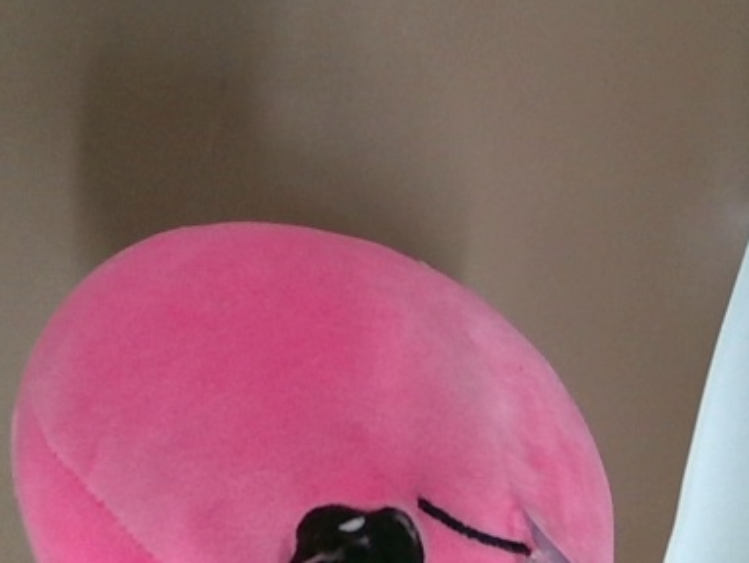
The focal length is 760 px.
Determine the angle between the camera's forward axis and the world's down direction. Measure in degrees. 15
